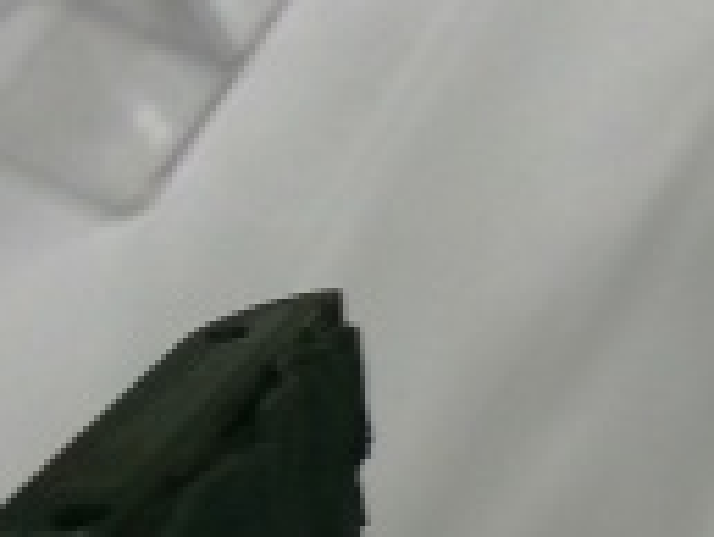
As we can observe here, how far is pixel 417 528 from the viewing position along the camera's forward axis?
0.251 metres

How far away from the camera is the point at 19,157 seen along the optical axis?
0.987ft

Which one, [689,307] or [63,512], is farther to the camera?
[689,307]

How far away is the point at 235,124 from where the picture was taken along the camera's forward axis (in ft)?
0.965

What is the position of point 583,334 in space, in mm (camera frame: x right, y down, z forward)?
(49, 14, 258)

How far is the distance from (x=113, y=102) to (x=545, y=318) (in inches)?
3.89

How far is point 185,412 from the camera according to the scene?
0.082 meters

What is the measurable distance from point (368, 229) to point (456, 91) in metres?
0.039

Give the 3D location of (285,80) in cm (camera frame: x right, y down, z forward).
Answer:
(-1.5, -4.3, 29.6)

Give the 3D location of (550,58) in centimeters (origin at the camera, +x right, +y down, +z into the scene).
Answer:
(4.6, -5.0, 28.4)

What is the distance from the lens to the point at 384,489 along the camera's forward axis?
0.256 metres

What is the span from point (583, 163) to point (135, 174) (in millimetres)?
100

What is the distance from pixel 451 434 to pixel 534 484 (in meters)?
0.021

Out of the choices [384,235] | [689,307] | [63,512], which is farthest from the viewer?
[384,235]

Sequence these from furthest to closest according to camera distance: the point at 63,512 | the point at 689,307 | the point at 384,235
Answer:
the point at 384,235 > the point at 689,307 > the point at 63,512

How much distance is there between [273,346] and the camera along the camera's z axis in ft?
0.299

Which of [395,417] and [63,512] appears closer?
[63,512]

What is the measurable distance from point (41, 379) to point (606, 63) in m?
0.142

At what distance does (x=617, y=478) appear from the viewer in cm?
24.6

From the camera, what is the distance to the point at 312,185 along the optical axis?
0.284m

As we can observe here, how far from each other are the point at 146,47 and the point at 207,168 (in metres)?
0.035

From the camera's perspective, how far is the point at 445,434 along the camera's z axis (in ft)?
0.844

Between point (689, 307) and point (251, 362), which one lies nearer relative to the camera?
point (251, 362)
